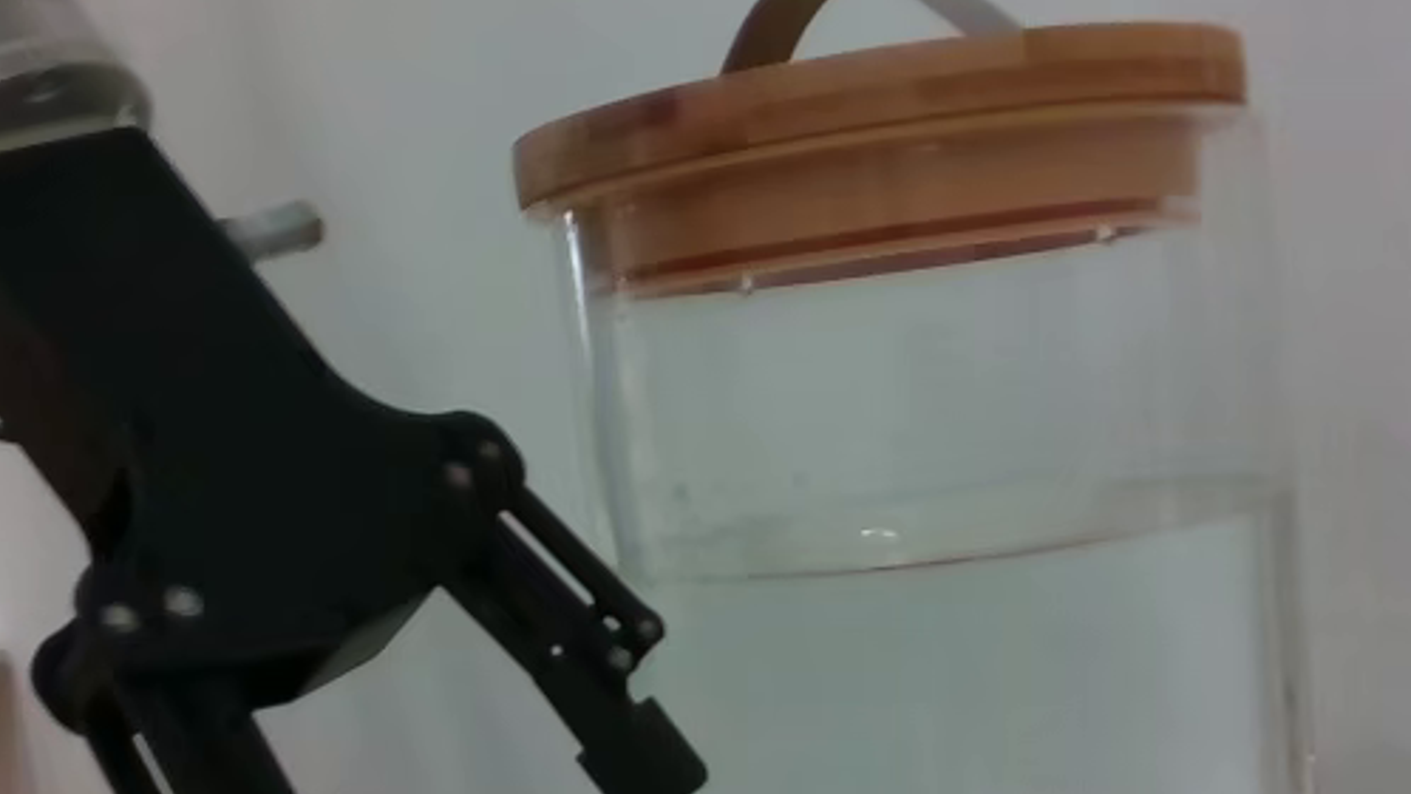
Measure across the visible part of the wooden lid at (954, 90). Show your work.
Real size ≈ 14.1 cm
Edges: (516, 157), (1238, 48)
Size in pixels = √((1238 - 516)² + (157 - 48)²) = 730 px
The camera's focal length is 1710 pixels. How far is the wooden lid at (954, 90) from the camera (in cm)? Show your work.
Depth = focal length · real size / size in pixels = 1710 · 14.1 / 730 = 33.0 cm
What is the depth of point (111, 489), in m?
0.280
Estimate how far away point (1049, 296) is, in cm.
32.3
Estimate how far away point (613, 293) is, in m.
0.347
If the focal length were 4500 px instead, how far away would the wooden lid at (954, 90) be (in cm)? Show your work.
Depth = focal length · real size / size in pixels = 4500 · 14.1 / 730 = 86.9 cm
